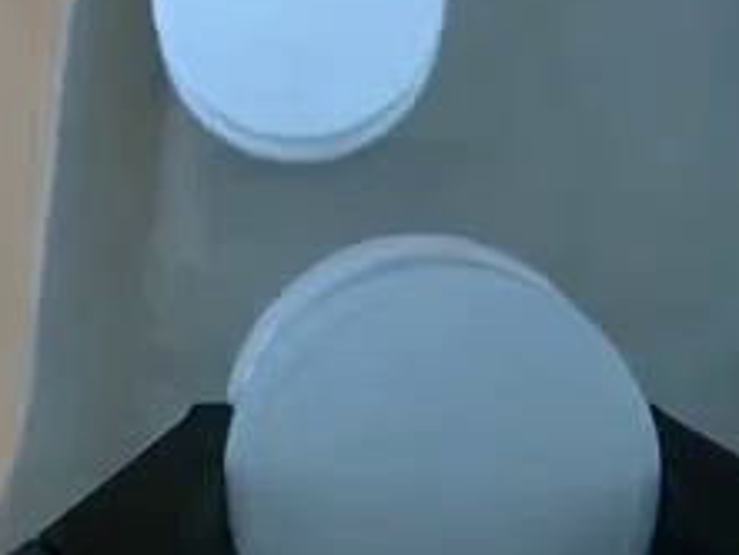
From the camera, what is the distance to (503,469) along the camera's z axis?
0.091 metres

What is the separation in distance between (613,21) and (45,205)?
11.5 cm

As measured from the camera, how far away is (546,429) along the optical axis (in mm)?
91

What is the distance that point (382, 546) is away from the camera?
9.1 cm

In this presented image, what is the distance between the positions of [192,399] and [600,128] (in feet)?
0.309

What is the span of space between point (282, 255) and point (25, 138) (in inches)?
2.18

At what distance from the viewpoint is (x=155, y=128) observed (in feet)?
0.672

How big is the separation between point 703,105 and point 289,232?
0.272 feet

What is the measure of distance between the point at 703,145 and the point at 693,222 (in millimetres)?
15

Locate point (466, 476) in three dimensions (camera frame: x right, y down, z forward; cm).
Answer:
(0.8, 1.7, 9.1)

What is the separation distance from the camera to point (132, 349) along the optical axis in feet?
0.675

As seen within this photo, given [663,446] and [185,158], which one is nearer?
[663,446]

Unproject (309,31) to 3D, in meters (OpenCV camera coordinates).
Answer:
(-0.008, -0.032, 0.139)

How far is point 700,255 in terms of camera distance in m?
0.214

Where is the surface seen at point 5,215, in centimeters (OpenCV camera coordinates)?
(-7.2, -1.2, 20.8)

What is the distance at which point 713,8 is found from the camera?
210 mm

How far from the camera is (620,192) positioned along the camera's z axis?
0.213 m

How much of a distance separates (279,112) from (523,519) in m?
0.068

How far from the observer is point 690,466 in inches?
3.57
